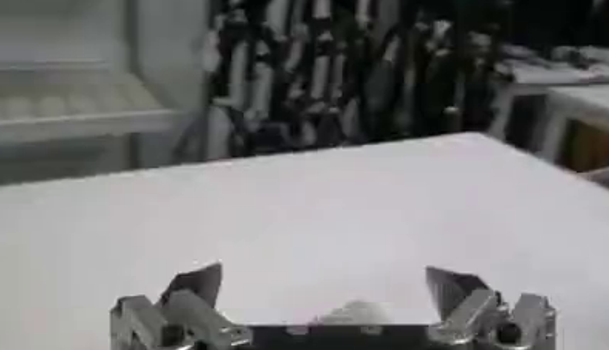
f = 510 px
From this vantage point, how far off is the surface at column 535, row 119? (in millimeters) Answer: 2493 mm
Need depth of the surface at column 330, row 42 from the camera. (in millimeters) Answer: 1364 mm
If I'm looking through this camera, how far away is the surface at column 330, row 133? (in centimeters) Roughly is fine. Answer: 144 cm
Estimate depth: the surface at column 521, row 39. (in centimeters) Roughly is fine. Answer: 189 cm
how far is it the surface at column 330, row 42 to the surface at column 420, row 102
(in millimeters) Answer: 354 mm
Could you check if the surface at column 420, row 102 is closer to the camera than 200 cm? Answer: Yes
